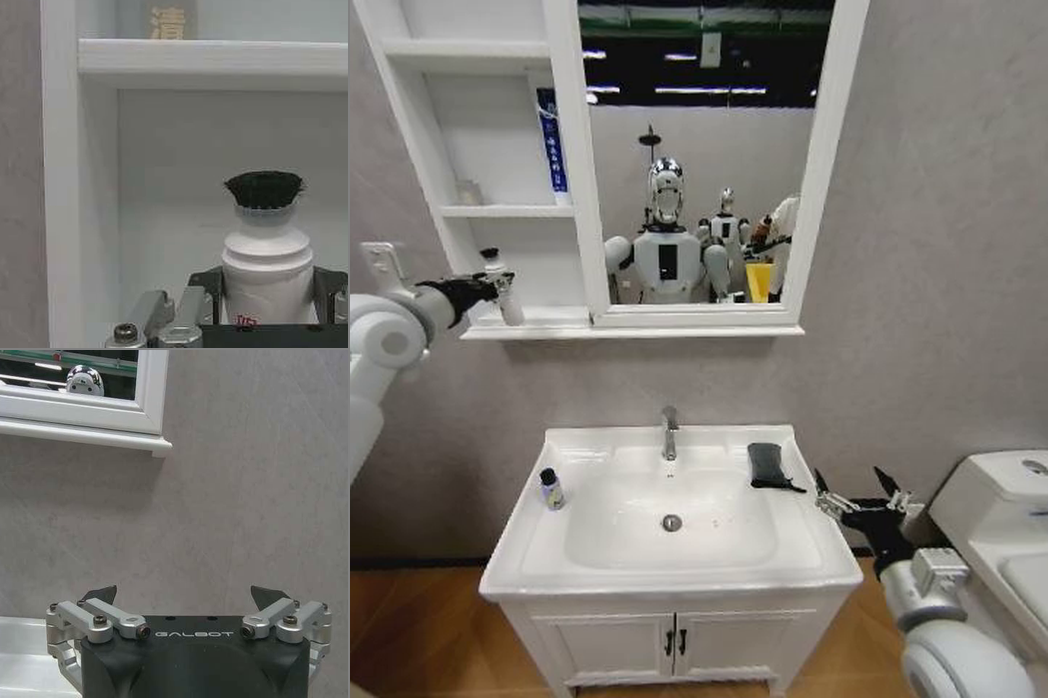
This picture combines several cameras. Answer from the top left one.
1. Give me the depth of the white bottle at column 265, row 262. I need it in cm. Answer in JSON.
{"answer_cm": 20.5}
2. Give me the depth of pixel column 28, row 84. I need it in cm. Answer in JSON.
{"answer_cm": 35.4}
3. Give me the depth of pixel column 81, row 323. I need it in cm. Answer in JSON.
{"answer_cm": 25.7}
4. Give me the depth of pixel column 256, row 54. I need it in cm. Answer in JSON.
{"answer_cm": 23.6}
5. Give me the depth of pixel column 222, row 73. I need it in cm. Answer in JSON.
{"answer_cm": 24.0}
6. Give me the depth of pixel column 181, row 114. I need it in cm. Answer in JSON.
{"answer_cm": 33.7}
